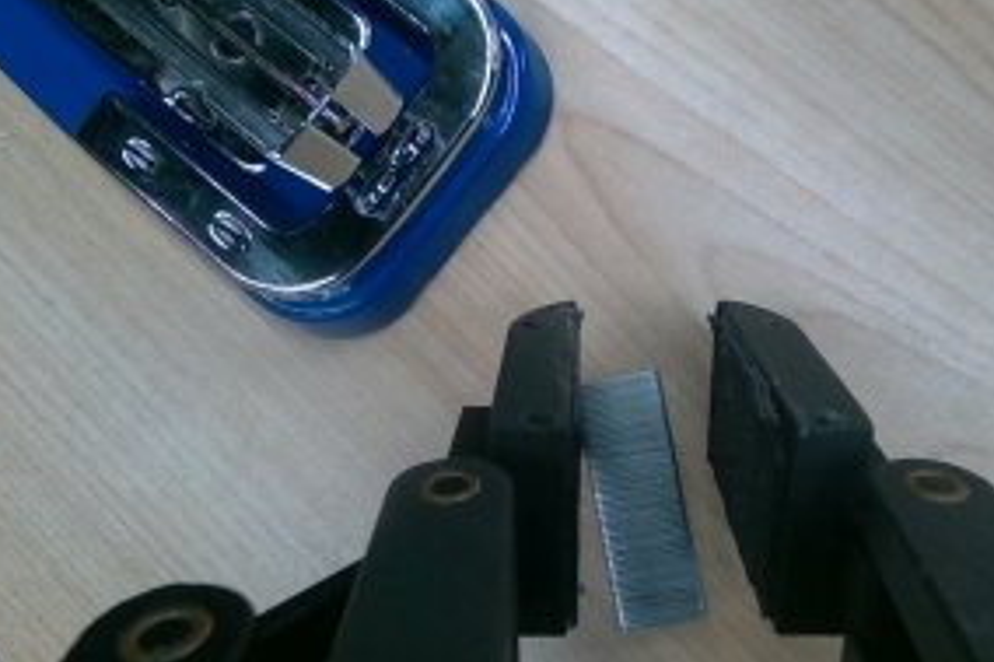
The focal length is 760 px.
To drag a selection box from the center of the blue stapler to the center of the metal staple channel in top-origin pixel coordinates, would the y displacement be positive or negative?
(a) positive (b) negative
a
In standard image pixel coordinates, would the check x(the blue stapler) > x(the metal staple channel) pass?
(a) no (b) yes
a
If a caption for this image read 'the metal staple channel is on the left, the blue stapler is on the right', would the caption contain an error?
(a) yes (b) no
a
